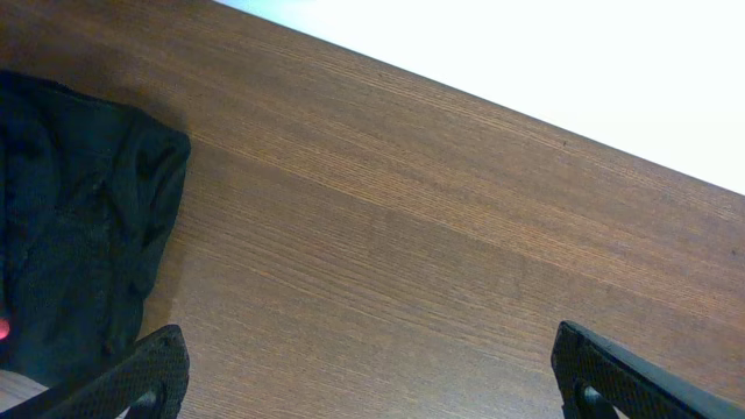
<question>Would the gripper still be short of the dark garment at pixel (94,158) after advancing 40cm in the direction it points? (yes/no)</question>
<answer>No</answer>
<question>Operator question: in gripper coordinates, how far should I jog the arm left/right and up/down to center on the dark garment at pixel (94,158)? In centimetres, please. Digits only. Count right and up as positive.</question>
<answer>[-21.7, -2.0]</answer>
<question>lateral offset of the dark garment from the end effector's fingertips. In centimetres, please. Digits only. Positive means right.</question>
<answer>-21.7</answer>
